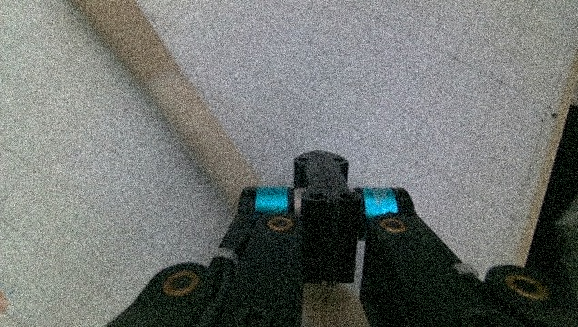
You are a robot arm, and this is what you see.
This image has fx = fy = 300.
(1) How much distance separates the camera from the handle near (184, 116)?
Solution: About 0.116m
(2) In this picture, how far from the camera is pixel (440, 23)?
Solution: About 0.145m
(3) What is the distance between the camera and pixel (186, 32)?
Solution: About 0.133m
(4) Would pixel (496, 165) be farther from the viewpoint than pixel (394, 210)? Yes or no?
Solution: Yes
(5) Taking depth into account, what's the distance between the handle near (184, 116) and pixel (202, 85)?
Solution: About 0.018m
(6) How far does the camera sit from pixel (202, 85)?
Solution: About 0.125m
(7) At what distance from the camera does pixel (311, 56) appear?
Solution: About 0.133m
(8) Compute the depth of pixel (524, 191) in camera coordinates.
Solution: About 0.119m
